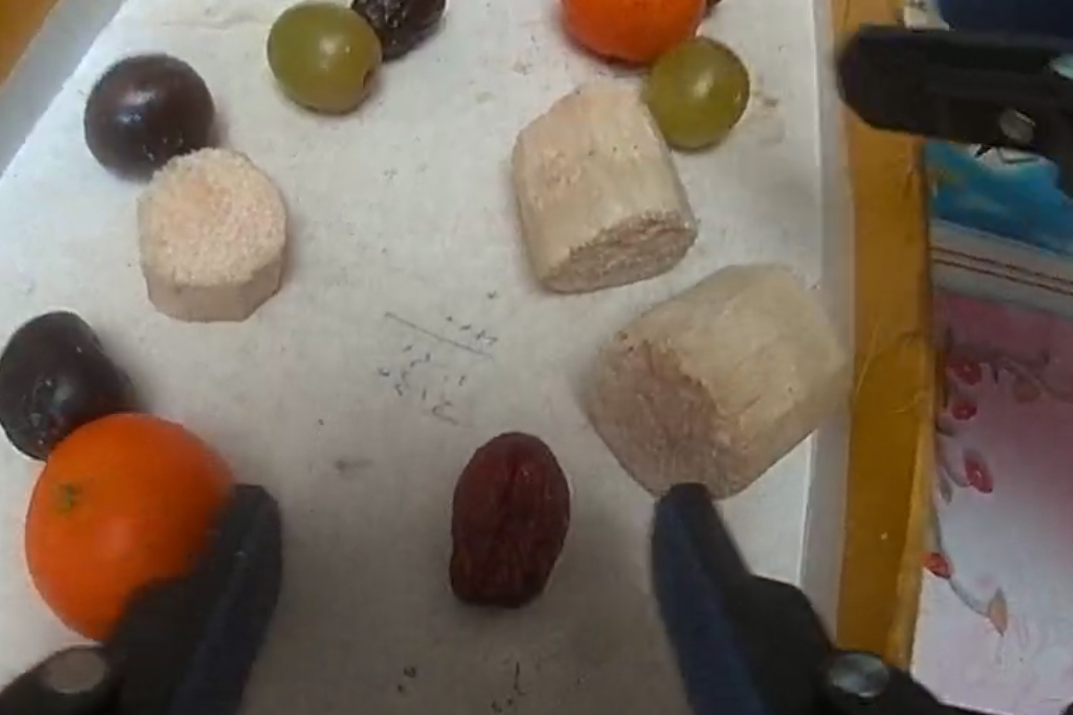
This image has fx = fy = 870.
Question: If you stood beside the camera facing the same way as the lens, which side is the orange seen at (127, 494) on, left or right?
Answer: left

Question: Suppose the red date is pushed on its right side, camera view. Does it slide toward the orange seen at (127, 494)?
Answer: yes

